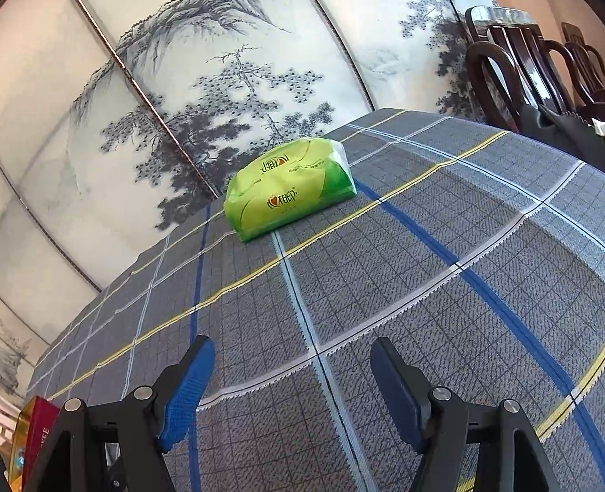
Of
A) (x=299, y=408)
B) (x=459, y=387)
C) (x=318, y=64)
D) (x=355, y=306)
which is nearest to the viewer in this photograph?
(x=459, y=387)

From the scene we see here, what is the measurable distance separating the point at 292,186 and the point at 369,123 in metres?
0.28

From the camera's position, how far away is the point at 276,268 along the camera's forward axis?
23.4cm

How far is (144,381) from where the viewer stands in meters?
0.20

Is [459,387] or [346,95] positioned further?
[346,95]

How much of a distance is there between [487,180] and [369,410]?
0.690 ft

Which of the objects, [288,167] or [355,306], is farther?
[288,167]

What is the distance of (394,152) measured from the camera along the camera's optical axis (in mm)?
304

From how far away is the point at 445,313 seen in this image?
0.13m

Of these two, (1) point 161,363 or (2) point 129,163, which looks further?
(2) point 129,163

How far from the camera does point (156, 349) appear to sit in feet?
0.74

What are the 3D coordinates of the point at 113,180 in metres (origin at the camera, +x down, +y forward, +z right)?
(-0.177, 0.524, -0.470)

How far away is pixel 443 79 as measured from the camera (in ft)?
2.13

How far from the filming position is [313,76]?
57.5 centimetres

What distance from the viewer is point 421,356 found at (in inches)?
4.67

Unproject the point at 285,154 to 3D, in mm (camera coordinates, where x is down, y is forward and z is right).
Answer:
(-102, 283, -19)

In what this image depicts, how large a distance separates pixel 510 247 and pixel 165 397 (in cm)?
20.0

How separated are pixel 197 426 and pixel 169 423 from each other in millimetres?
115

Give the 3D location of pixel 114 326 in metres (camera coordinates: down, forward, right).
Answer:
(0.119, 0.318, -0.291)

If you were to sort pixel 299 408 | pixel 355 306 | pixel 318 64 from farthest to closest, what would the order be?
1. pixel 318 64
2. pixel 355 306
3. pixel 299 408

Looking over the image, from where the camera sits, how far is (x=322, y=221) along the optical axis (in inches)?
10.08

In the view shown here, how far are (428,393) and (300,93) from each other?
2.217 ft

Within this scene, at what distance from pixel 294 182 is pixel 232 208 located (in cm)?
7.1
